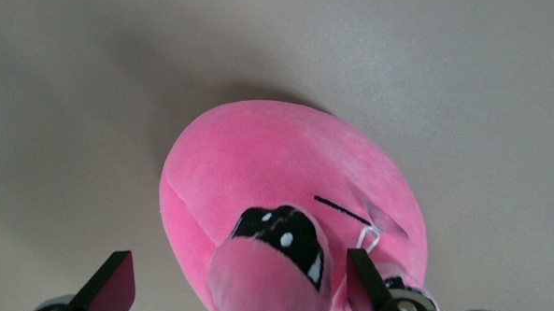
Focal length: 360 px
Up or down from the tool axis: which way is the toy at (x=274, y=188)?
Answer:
Up.
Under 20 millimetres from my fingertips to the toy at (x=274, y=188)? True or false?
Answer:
False.
